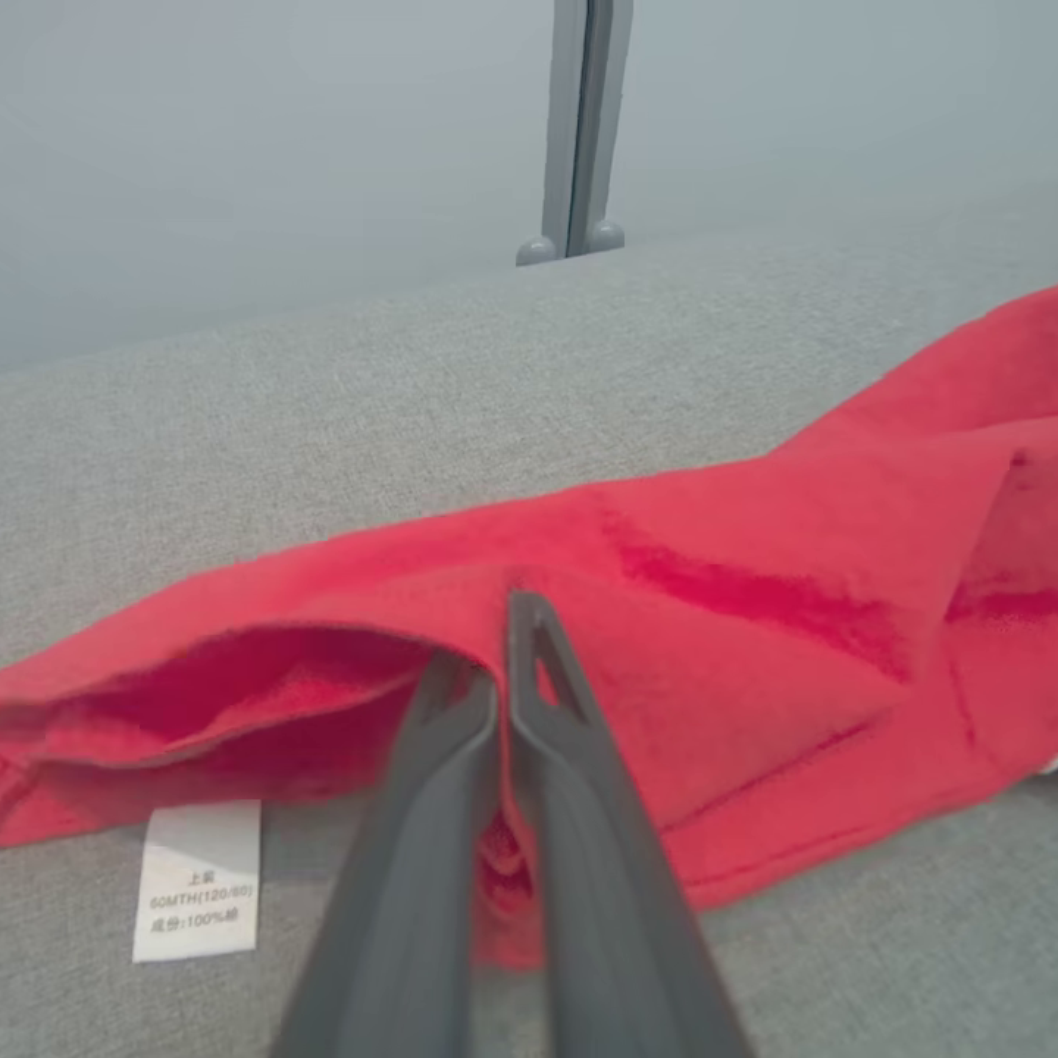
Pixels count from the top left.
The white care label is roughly 2.7 centimeters across.
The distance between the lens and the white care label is 15.8 centimeters.
